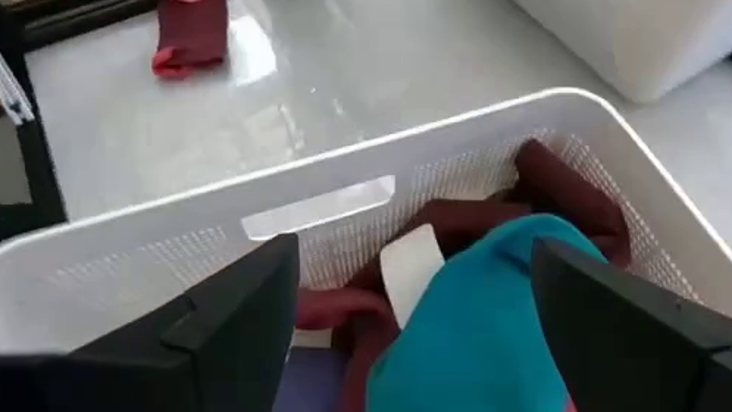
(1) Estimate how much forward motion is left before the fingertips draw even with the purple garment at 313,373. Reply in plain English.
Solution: That'd be 15.1 centimeters.
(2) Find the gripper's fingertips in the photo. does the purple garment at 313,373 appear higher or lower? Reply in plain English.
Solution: The purple garment at 313,373 is lower in the photo.
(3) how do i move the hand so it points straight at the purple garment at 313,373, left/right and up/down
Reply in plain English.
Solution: 5.2 centimeters to the left and 17.6 centimeters down in the gripper's frame.
